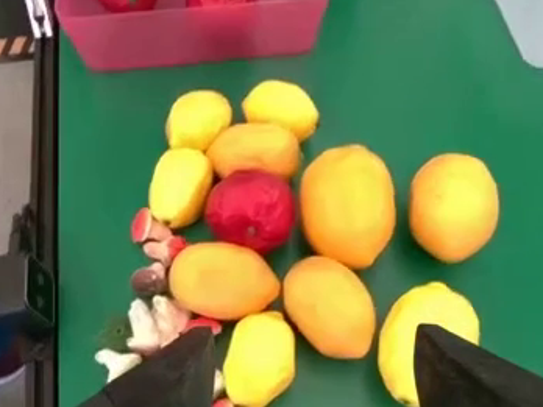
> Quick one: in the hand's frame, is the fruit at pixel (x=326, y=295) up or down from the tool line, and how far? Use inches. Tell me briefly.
Move 3.6 in down.
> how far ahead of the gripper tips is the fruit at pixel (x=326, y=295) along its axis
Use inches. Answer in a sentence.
To be level with the fruit at pixel (x=326, y=295), the gripper must still advance 9.1 in.
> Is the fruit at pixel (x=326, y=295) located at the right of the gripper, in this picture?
yep
